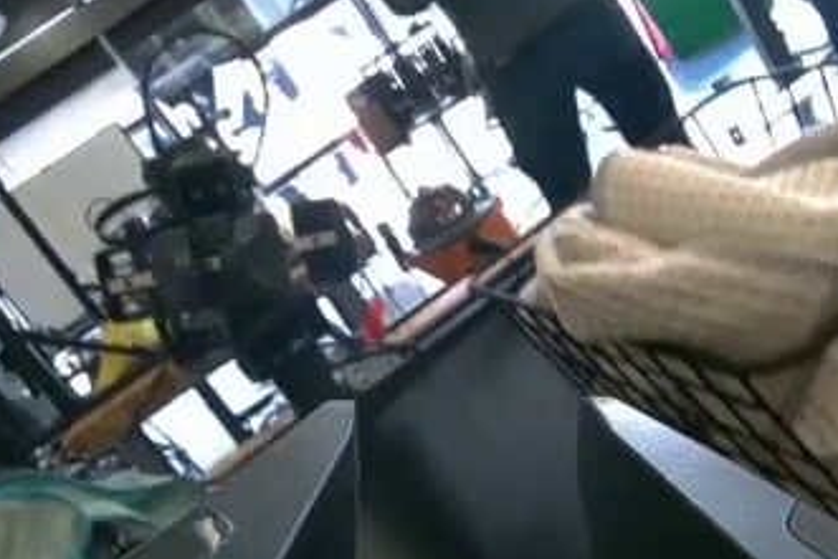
(1) Could you tell me how far to the left or right the towel near (722, 259) is from the fingers?
(a) 85 mm to the left
(b) 85 mm to the right
Solution: b
(2) Robot self-check: advance 69 mm in gripper direction; still short of the towel near (722, 259)?
(a) No
(b) Yes
Solution: b
